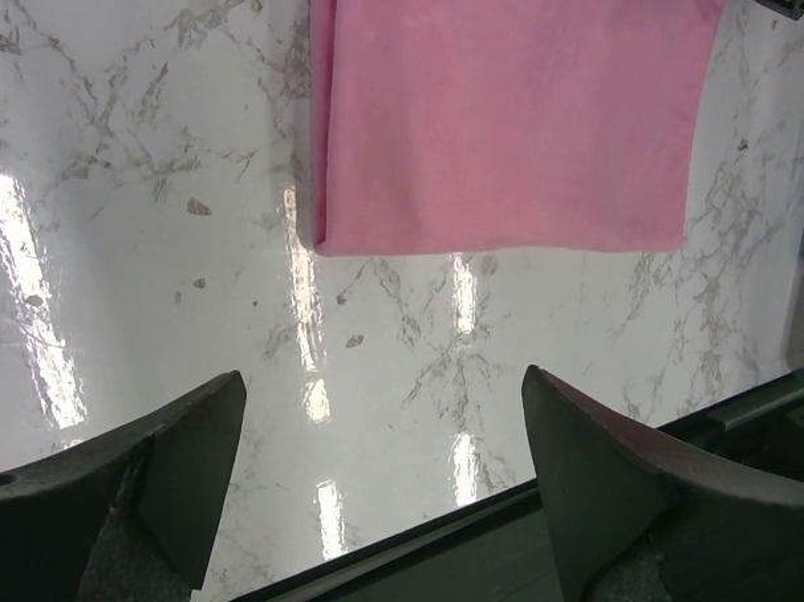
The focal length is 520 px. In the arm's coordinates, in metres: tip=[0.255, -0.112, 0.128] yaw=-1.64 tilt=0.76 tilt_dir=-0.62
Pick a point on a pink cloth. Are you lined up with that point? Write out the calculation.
Pink cloth: pixel (483, 122)
Spot straight below the gripper: (273, 301)
Error right in the picture: about 0.107 m
Error up in the picture: about 0.085 m
Picture right, in the arm's axes = (cos(yaw), sin(yaw)) = (cos(-1.64), sin(-1.64)) = (-0.069, -0.998)
Picture up, in the arm's axes = (-sin(yaw), cos(yaw)) = (0.998, -0.069)
Move = error right * picture right + error up * picture up = 0.107 * (-0.069, -0.998) + 0.085 * (0.998, -0.069) = (0.077, -0.113) m
Goal = tip + move = (0.255, -0.112) + (0.077, -0.113) = (0.332, -0.225) m
Distance to move = sqrt(0.077^2 + (-0.113)^2) = 0.137 m
Lined up (within 0.02 m)? 0.137 >= 0.02, so no
